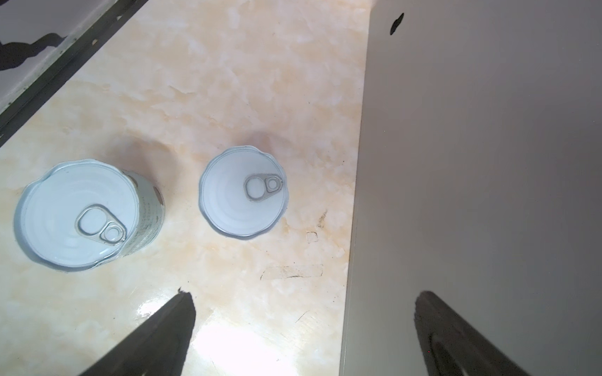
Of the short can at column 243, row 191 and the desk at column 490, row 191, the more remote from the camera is the short can.
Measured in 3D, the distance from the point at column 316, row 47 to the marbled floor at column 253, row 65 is 8.6 centimetres.
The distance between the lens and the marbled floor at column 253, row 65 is 27.0 centimetres.
